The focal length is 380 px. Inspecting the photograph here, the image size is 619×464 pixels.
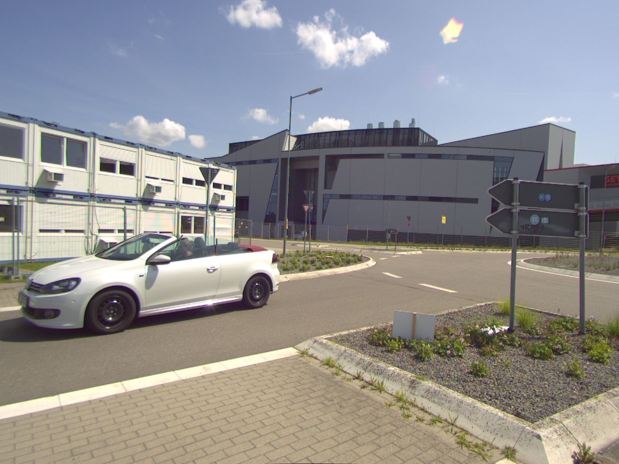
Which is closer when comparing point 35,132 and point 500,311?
point 500,311

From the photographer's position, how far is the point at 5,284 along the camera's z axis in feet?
26.9

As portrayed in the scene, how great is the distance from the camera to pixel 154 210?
68.0 feet

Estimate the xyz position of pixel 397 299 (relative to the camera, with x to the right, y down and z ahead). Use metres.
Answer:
(1.86, 1.36, 8.03)

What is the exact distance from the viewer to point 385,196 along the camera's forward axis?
57818 millimetres

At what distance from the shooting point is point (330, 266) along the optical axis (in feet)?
43.6

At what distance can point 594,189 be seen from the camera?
62.1 metres

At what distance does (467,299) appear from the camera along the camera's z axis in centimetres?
815

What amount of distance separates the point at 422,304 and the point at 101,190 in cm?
1638

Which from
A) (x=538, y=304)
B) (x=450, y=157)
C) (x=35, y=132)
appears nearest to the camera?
(x=538, y=304)

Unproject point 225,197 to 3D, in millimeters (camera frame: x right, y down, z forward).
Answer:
(-5581, -2229, 25441)

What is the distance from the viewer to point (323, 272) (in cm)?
1253

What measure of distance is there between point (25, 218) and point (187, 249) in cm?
1322

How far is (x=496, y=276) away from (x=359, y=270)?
4495 mm

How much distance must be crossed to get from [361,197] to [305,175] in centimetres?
1717

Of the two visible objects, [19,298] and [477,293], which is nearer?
[19,298]

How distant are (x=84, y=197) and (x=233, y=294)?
554 inches

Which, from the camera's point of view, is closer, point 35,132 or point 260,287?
point 260,287

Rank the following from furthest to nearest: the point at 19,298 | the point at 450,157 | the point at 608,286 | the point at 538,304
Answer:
the point at 450,157, the point at 608,286, the point at 538,304, the point at 19,298

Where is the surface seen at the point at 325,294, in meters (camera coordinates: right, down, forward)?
(0.37, 1.31, 8.36)

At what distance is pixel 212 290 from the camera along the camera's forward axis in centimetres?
655

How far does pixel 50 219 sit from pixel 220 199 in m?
10.3

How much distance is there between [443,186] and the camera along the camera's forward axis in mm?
56190
